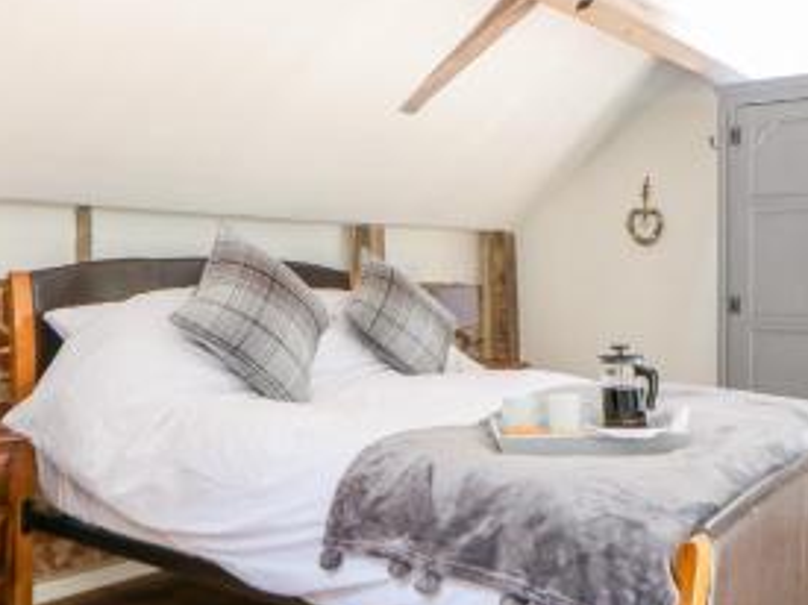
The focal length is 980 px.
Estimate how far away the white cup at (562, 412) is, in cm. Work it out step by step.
Opposite edges: (565, 389), (565, 435)
Real size ~ 11.9 cm
Apparent size = 435 - 389 = 46 px
Depth = focal length * real size / apparent size = 980 * 11.9 / 46 = 253.5 cm
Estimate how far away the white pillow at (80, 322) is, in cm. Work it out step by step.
Opposite edges: (42, 318), (118, 306)
Real size ~ 26.6 cm
Apparent size = sqrt((118 - 42)**2 + (318 - 306)**2) = 77 px
Depth = focal length * real size / apparent size = 980 * 26.6 / 77 = 338.5 cm
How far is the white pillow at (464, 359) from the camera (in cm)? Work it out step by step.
Opposite edges: (444, 369), (485, 369)
Real size ~ 17.8 cm
Apparent size = 485 - 444 = 41 px
Depth = focal length * real size / apparent size = 980 * 17.8 / 41 = 425.5 cm
